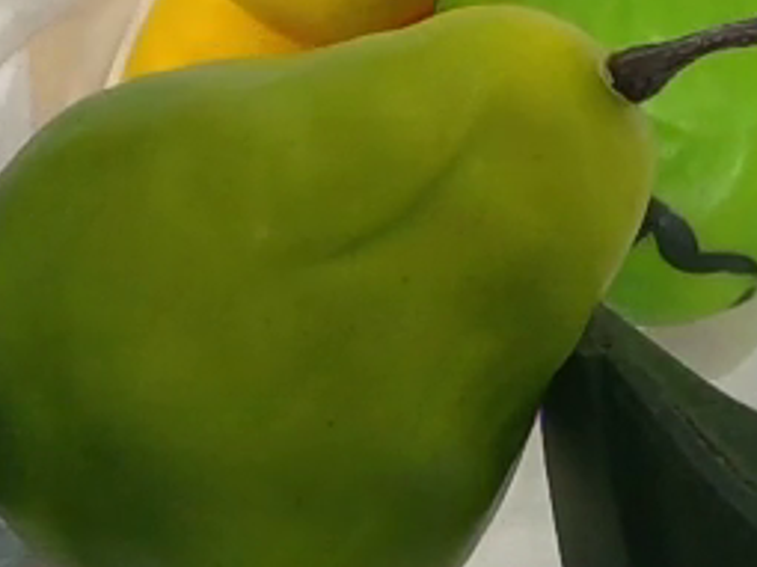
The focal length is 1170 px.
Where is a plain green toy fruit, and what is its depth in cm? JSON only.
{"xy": [265, 307], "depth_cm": 11.0}
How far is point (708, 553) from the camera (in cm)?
8.2
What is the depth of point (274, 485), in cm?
11.1
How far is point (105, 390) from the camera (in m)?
0.112
